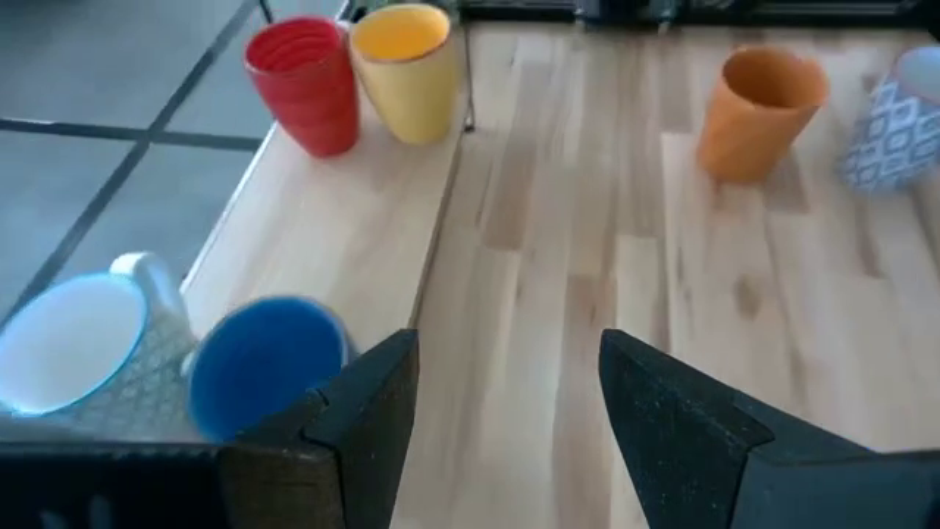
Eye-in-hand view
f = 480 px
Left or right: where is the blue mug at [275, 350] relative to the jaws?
Left
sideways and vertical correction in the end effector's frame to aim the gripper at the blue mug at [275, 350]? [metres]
0.130 metres to the left, 0.089 metres down
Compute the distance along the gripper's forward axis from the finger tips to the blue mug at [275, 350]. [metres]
Roughly 0.156 metres
